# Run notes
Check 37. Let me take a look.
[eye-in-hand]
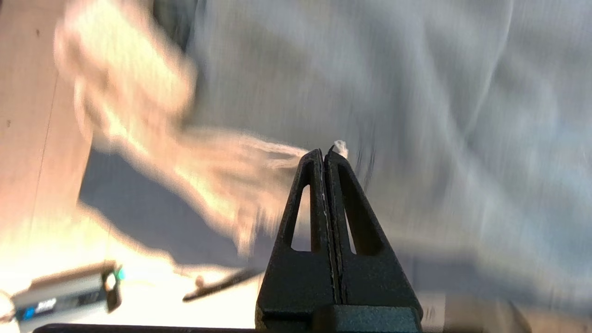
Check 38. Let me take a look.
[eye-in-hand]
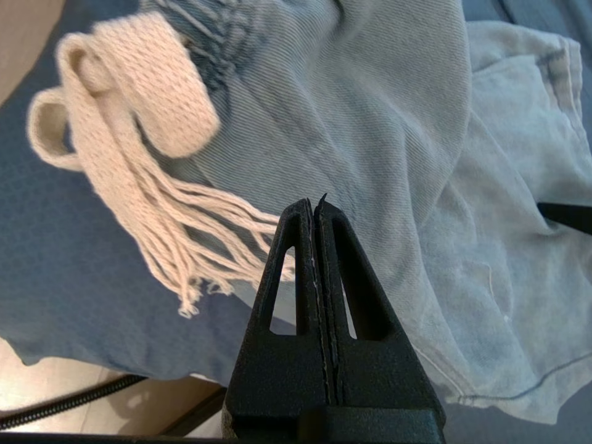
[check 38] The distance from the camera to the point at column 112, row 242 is 0.241 metres.
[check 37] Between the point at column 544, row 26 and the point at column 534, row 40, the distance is 0.010 metres.
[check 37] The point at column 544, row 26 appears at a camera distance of 0.191 metres.
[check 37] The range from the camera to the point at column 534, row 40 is 0.192 metres.
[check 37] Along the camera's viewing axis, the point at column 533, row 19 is 0.190 metres out.
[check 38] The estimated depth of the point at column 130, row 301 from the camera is 0.250 metres.
